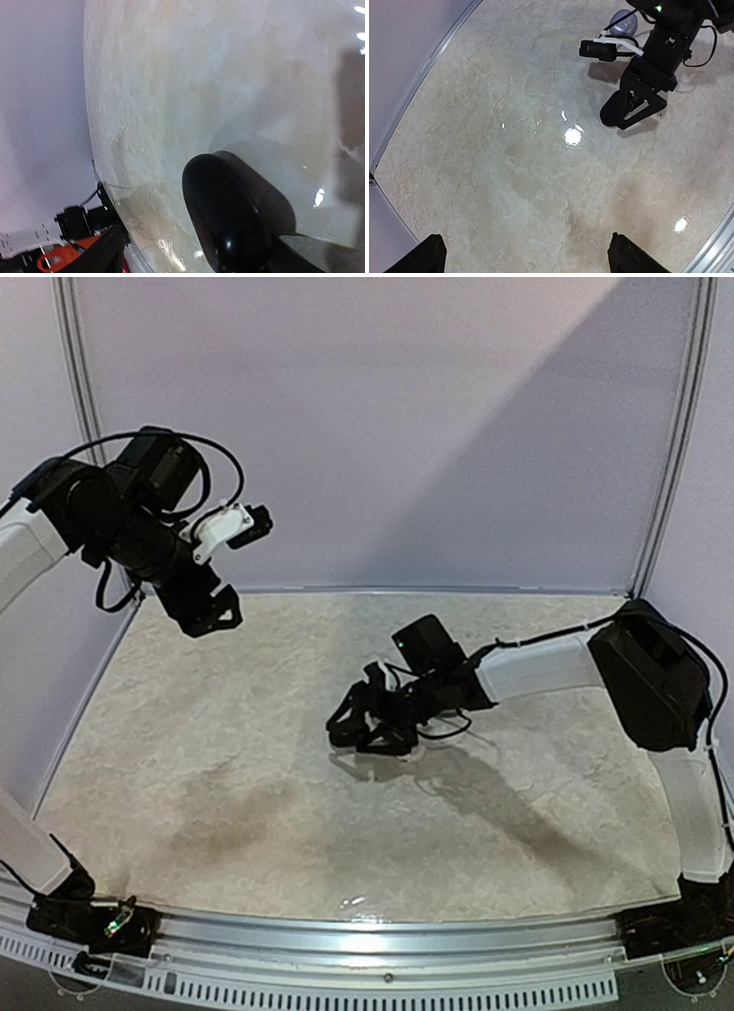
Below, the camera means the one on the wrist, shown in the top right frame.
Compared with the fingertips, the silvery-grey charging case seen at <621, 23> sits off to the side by 17.3 cm right.
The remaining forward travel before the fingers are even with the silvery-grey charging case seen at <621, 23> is 33.9 cm.
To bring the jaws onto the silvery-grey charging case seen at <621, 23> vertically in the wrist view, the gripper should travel 12.7 cm up.
